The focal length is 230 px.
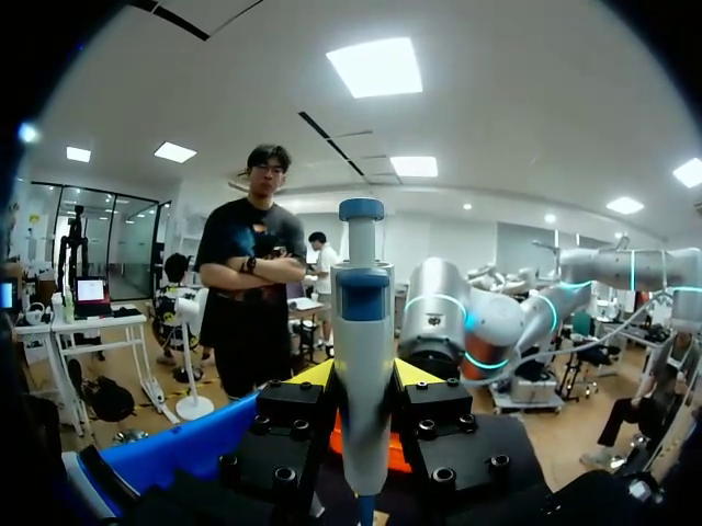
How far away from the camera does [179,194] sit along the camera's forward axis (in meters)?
3.265

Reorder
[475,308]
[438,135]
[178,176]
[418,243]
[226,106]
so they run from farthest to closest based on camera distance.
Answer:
1. [418,243]
2. [178,176]
3. [438,135]
4. [226,106]
5. [475,308]

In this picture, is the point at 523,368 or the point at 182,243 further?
the point at 182,243

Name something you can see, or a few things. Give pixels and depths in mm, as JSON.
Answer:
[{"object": "pipette", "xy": [363, 317], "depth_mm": 89}]

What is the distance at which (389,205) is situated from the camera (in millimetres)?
4787

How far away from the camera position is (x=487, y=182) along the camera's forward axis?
2.984 meters

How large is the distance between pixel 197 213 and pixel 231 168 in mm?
1339

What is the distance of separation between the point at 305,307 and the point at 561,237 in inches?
228.39

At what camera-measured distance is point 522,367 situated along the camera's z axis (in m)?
1.689

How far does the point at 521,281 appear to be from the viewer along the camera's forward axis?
4.590 ft

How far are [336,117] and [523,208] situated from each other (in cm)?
348.5

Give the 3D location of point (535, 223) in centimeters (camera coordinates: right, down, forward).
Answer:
(373.5, -109.6, 389.6)

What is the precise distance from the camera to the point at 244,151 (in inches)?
103.29

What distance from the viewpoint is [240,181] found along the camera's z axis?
12.346ft

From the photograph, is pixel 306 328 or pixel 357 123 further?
pixel 306 328

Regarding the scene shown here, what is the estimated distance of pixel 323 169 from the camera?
336.8 cm

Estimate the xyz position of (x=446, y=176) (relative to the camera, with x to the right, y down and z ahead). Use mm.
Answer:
(1283, -1463, 3130)

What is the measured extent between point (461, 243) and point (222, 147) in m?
4.876
